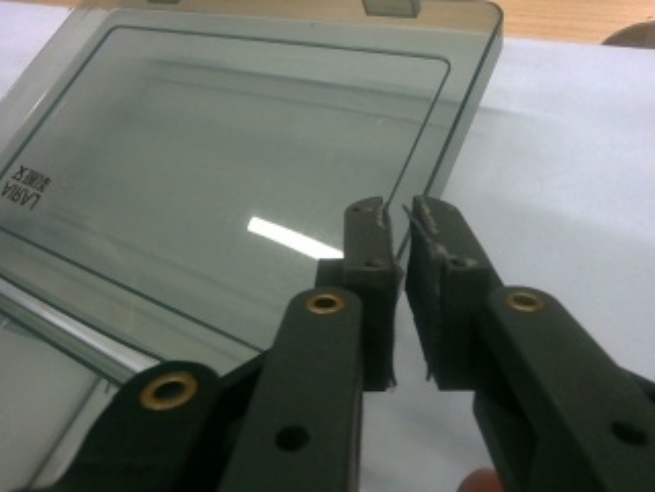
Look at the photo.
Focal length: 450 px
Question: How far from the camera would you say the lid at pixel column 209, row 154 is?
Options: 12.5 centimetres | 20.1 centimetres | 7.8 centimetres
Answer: 20.1 centimetres

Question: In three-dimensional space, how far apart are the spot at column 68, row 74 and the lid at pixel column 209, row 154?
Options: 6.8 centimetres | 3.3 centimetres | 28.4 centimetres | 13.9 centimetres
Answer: 13.9 centimetres

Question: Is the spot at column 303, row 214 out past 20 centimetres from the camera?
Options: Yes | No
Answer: No

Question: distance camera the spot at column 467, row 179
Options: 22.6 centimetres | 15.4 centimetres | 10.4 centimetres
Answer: 15.4 centimetres

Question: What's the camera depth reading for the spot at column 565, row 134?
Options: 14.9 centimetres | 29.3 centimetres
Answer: 14.9 centimetres

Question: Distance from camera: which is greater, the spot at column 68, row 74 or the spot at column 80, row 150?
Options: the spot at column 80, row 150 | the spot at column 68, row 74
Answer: the spot at column 68, row 74

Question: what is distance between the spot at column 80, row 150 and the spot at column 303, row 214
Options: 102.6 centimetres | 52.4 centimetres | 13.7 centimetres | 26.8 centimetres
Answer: 13.7 centimetres

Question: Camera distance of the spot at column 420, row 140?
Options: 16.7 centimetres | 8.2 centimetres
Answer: 16.7 centimetres

